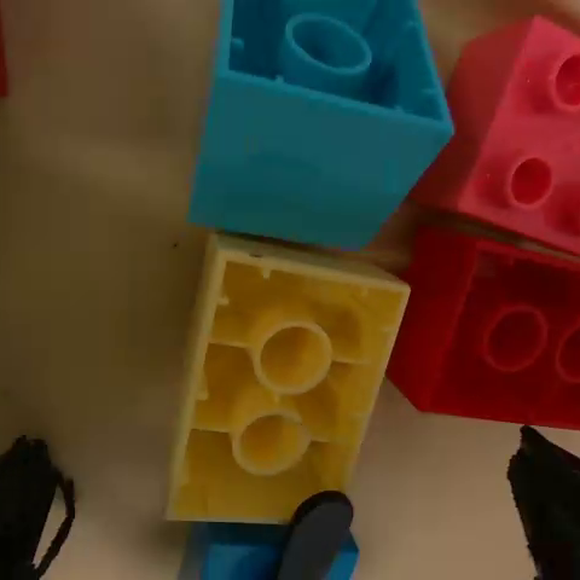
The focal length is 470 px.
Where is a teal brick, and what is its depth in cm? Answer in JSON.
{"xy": [294, 183], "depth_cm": 7.1}
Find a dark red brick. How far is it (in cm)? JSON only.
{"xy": [529, 338], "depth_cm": 9.2}
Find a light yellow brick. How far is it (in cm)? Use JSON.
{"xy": [283, 376], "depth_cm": 8.3}
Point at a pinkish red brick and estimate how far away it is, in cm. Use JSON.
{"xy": [566, 145], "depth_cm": 8.1}
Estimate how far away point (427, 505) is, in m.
0.12
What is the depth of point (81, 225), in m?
0.09
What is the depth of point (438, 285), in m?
0.09
